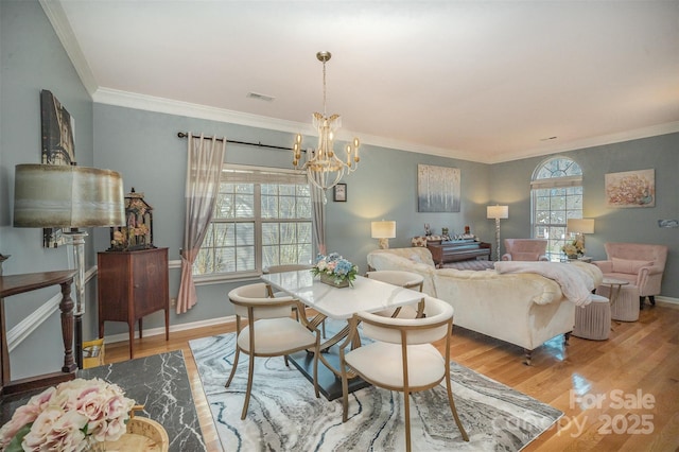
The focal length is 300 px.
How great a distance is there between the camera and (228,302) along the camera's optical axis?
406 cm

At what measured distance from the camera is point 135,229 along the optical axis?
3129 mm

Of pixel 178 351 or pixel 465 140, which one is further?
pixel 465 140

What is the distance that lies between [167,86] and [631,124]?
658 centimetres

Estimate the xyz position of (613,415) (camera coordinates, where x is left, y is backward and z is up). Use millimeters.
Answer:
(-1930, -2115, -1333)

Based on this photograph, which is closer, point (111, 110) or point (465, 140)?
point (111, 110)

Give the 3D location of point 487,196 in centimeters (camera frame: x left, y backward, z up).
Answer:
(-352, -715, 69)

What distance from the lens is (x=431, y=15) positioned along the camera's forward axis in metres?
2.11

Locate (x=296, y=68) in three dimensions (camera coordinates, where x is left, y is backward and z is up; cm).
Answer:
(41, -284, 149)

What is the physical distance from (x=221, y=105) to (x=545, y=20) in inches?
133

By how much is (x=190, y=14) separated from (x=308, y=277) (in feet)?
7.64

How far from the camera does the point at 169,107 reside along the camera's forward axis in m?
3.64

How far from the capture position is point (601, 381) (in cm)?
252

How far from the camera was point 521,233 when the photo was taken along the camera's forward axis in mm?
6535

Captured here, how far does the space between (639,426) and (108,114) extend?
5431 mm

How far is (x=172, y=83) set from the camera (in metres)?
3.15

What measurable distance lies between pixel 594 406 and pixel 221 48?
13.1 ft

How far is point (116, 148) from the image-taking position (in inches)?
134

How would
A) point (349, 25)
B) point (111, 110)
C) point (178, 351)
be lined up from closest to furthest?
point (178, 351) → point (349, 25) → point (111, 110)

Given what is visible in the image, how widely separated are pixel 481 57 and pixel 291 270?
284 centimetres

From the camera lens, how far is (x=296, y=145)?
2533mm

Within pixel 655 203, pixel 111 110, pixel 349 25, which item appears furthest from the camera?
pixel 655 203

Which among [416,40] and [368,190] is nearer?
[416,40]
